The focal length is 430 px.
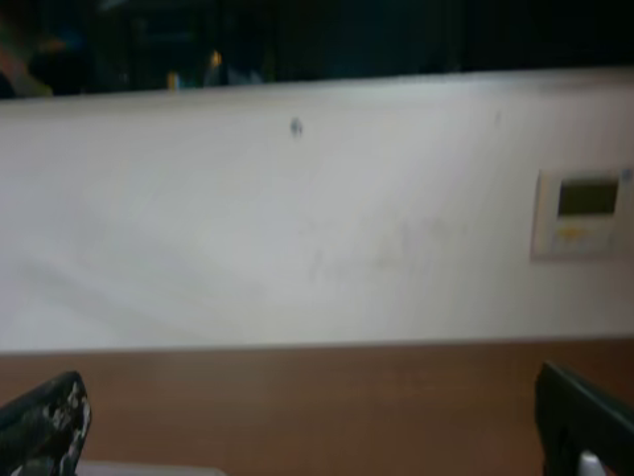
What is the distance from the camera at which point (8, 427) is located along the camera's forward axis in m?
0.07

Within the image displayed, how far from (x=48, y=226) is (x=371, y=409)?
0.53 m

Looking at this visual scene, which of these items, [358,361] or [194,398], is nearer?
[194,398]

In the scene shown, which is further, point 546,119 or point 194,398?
point 546,119

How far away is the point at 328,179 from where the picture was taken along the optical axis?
61.6 cm

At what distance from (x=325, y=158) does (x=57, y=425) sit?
1.820 feet

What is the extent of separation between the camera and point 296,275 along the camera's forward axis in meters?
0.65

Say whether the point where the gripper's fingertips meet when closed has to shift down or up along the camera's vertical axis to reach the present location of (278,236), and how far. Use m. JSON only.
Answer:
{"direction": "up", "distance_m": 0.038}

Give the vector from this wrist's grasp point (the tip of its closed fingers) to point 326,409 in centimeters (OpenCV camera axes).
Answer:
(1.7, 17.5, 43.2)

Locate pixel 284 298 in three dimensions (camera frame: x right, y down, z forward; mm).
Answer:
(-51, 93, 661)

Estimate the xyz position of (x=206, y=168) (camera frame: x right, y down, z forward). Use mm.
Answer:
(-159, -100, 608)

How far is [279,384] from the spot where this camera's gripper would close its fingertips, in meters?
0.51

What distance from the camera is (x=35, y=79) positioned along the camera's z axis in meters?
0.59

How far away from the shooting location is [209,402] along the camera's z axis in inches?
21.25

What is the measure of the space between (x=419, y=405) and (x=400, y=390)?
0.04 metres

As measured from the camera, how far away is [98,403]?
0.292 ft

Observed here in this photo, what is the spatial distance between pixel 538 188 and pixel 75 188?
66.8 centimetres

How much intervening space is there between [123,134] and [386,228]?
0.40 metres

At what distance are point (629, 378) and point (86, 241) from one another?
0.78 m

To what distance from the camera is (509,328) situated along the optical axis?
68.3 centimetres

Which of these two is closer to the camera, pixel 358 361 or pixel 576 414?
pixel 576 414

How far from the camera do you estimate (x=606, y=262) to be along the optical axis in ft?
2.16

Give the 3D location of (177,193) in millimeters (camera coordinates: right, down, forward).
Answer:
(-204, -65, 616)

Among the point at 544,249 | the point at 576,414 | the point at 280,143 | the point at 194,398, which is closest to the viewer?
the point at 576,414

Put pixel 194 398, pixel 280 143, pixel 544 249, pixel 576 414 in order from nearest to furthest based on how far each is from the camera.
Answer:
pixel 576 414 → pixel 194 398 → pixel 280 143 → pixel 544 249

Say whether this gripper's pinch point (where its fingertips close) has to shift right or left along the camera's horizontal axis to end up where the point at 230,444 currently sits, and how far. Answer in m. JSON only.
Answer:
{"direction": "left", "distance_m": 0.090}

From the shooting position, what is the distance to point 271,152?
60.5cm
